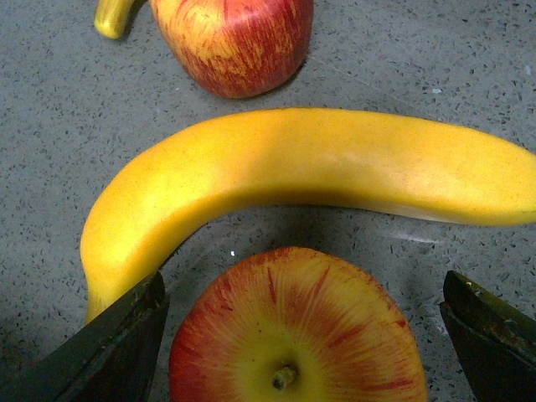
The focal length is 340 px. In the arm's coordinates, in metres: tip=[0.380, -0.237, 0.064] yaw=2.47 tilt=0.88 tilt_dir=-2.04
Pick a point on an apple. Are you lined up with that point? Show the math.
Apple: pixel (293, 334)
Going straight down, the gripper lands at: (297, 276)
Gap right in the image ≈ 0.002 m
Gap up in the image ≈ -0.016 m
Image right, in the arm's axes = (cos(yaw), sin(yaw)) = (cos(2.47), sin(2.47)) = (-0.783, 0.622)
Image up, in the arm's axes = (-sin(yaw), cos(yaw)) = (-0.622, -0.783)
Move = gap right · image right + gap up · image up = 0.002 · (-0.783, 0.622) + (-0.016) · (-0.622, -0.783) = (0.008, 0.014) m
New position = tip + move = (0.380, -0.237) + (0.008, 0.014) = (0.388, -0.223) m
Distance to move = √(0.008² + 0.014²) = 0.016 m
Lined up (within 0.02 m)? 0.016 < 0.02, so yes
